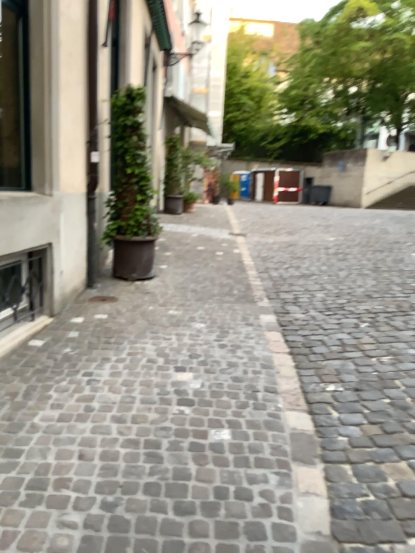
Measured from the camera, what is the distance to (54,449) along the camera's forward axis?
219 cm

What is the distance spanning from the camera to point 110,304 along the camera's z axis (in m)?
4.32

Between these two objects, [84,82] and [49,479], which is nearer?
[49,479]

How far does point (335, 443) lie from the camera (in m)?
2.40

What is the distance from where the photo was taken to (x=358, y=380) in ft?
10.2

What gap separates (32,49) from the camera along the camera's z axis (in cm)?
354

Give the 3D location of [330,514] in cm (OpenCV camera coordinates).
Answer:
(52, 101, 192)

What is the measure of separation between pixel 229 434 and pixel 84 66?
3.65 m

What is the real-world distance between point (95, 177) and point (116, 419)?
119 inches

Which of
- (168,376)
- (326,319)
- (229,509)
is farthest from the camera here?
(326,319)

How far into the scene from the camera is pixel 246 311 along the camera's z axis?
445 centimetres

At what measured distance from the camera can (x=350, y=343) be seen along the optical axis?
373 cm

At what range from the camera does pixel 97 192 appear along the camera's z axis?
4.86m

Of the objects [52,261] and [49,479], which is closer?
[49,479]

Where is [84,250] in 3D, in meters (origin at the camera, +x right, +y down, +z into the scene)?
(-1.21, -0.24, 4.45)

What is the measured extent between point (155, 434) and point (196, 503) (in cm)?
53

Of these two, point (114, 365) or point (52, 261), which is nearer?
point (114, 365)

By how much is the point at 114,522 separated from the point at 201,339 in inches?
75.9

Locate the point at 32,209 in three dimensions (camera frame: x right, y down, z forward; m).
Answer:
(-1.29, -0.48, 3.34)

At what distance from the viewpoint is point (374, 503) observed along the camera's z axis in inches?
77.9

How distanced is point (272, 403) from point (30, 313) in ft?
7.17

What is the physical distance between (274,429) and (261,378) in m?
0.61

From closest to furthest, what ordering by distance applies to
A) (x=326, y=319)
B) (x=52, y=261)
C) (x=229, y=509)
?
(x=229, y=509) < (x=52, y=261) < (x=326, y=319)
